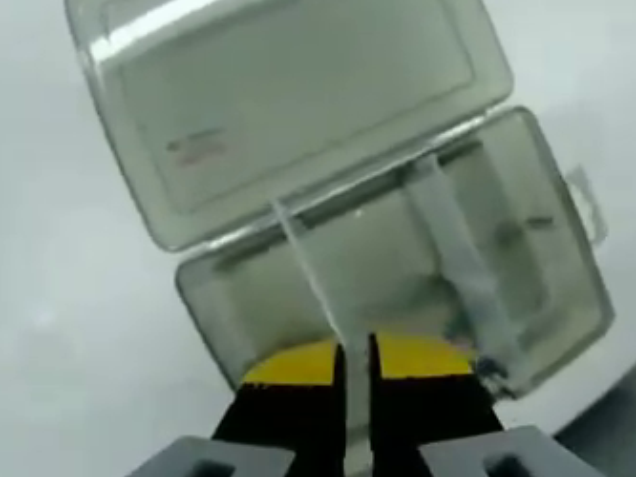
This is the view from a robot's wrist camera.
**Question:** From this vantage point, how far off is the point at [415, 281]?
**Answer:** Roughly 200 millimetres.

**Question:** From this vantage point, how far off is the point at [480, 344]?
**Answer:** Roughly 200 millimetres.

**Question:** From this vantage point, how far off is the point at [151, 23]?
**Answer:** Roughly 137 millimetres.

